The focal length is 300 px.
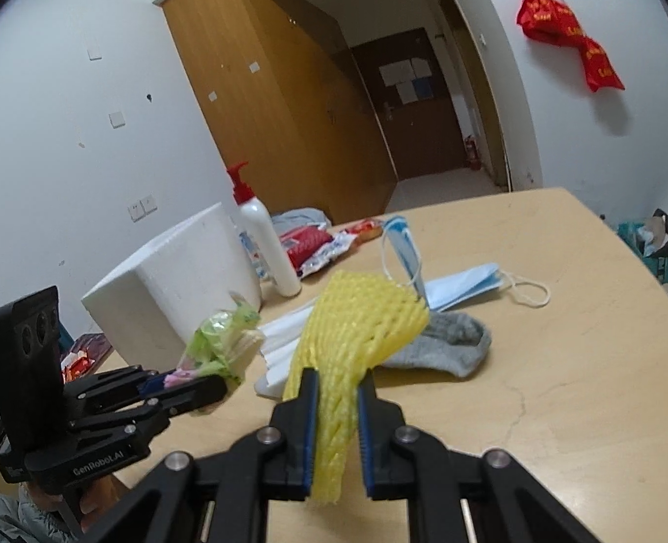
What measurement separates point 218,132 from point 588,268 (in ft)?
6.78

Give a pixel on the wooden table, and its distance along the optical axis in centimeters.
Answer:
(556, 407), 14.7 centimeters

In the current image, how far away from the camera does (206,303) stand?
0.32 metres

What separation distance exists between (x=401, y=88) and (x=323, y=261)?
3.91 metres

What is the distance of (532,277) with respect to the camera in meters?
0.27

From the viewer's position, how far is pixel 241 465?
0.199 feet

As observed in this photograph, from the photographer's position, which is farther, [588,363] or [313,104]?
[313,104]

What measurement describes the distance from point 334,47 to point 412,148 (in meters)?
1.73

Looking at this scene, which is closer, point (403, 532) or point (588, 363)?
point (403, 532)

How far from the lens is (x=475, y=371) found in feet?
0.68

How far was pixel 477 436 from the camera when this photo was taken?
159 mm

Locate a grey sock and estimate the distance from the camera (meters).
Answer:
(443, 348), 0.233 meters

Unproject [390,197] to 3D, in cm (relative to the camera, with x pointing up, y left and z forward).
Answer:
(87.3, -65.5, 345.1)

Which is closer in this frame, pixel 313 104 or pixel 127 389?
pixel 127 389

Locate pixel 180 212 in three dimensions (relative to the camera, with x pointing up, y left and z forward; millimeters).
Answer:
(343, 854, 1509)

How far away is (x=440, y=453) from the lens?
0.212 feet

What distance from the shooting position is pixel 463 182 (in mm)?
3165

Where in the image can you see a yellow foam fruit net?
[359,319]

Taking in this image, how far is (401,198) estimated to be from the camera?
330.7 cm

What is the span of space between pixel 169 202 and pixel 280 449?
1.69 meters
